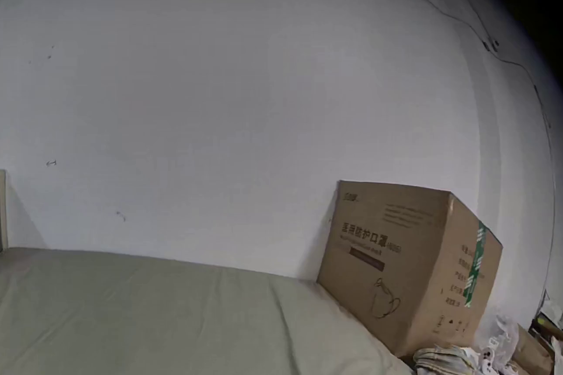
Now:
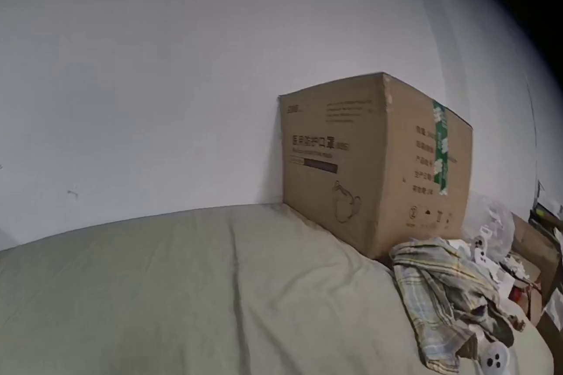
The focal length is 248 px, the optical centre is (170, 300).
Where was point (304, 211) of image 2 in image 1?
[339, 297]
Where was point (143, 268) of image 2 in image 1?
[196, 321]
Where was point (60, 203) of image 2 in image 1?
[106, 220]
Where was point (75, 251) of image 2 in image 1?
[116, 278]
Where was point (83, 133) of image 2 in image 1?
[151, 158]
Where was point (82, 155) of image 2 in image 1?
[144, 180]
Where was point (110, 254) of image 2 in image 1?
[157, 294]
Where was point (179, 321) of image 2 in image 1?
out of view
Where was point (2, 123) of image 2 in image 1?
[72, 118]
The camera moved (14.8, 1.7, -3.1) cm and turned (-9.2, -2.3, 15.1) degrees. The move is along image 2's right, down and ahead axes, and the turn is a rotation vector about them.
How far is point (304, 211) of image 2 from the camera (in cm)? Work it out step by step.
Same point in image 1: (339, 297)
Lens distortion: too large to triangulate
Depth by eye ≈ 83.0 cm
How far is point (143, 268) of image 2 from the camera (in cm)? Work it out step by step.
Same point in image 1: (196, 321)
Lens distortion: small
Corrected for the turn = (196, 321) rotated by (9.2, 2.3, -15.1) degrees = (205, 273)
Shift in x = 205 - 143 = 62 px
Pixels from centre = 205 - 170 = 35 px
Depth = (focal length · move right - pixels from centre · move ahead) / shift = (248 · 14.8 - 35 · (-3.1)) / 62 = (3670.4 - (-108.5)) / 62 = 3778.9 / 62 = 61.0 cm
